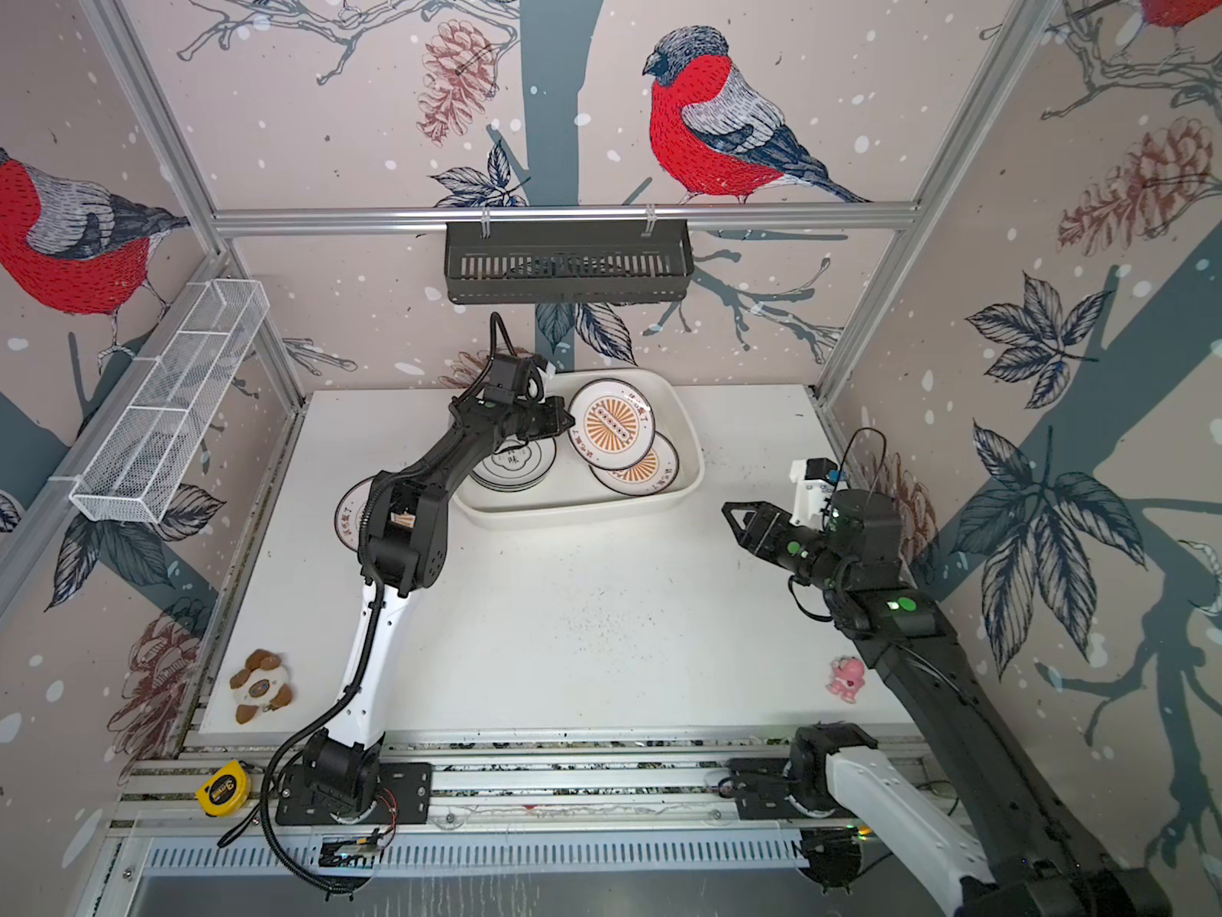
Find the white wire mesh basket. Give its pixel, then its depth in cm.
(134, 473), 71.6 cm
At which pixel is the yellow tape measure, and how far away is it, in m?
(224, 792), 0.737 m
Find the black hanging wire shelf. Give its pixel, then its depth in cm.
(531, 261), 108.0 cm
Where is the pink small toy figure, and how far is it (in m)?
(848, 672), 0.833 m
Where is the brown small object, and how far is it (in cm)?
(263, 685), 81.6 cm
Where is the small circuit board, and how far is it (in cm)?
(351, 854), 72.8 cm
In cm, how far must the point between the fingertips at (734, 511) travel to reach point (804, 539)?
13.0
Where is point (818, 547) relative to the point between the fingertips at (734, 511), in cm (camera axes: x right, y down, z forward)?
5.0, 2.5, -13.4
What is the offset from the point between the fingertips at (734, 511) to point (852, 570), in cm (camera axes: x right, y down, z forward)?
4.8, 3.5, -20.8
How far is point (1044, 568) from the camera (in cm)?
72.2
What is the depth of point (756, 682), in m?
0.857
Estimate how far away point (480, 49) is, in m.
0.792
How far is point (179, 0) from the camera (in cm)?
73.7
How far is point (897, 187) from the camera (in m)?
0.913
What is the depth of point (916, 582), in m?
0.989
